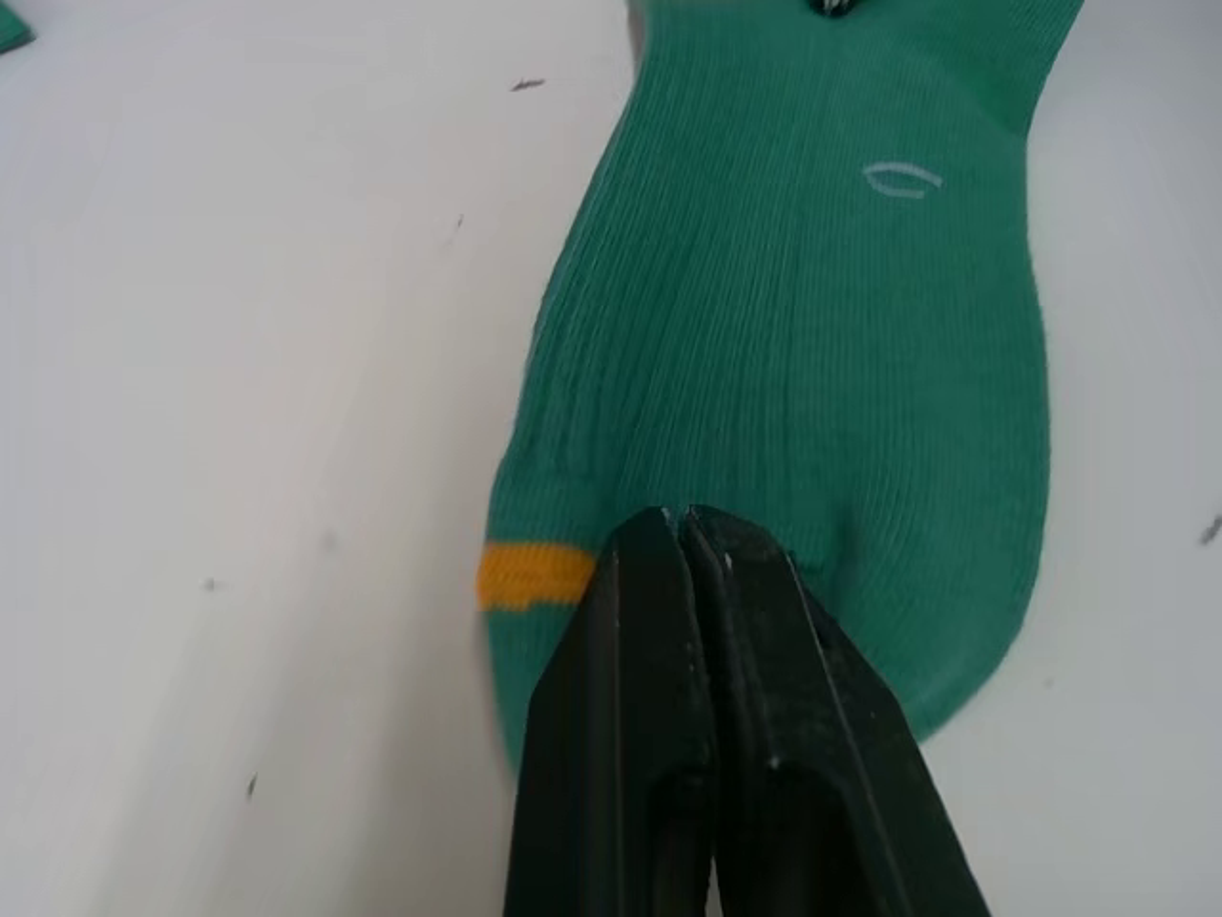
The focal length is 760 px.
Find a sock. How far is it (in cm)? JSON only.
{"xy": [791, 333], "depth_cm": 11.6}
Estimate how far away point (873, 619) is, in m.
0.095
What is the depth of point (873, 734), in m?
0.061
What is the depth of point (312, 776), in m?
0.105
